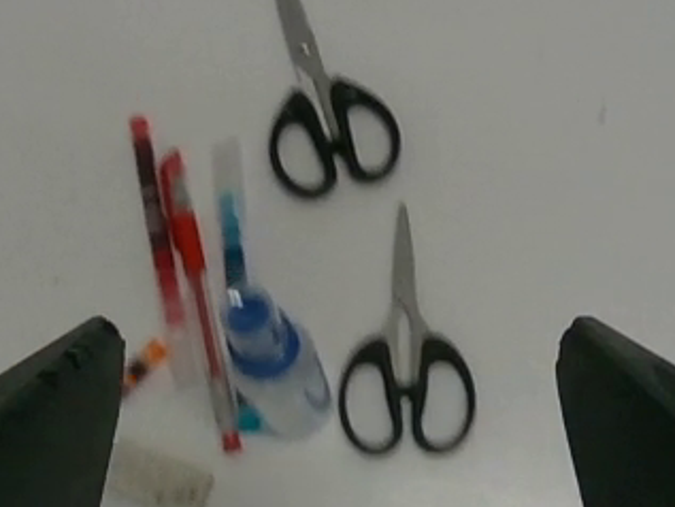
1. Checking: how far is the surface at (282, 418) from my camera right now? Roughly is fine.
Approx. 33 cm
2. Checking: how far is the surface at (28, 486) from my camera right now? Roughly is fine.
Approx. 11 cm
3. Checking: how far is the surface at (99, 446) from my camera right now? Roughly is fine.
Approx. 14 cm
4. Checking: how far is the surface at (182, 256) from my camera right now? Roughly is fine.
Approx. 39 cm
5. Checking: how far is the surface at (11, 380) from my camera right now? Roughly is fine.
Approx. 11 cm
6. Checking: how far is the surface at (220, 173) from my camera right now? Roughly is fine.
Approx. 41 cm
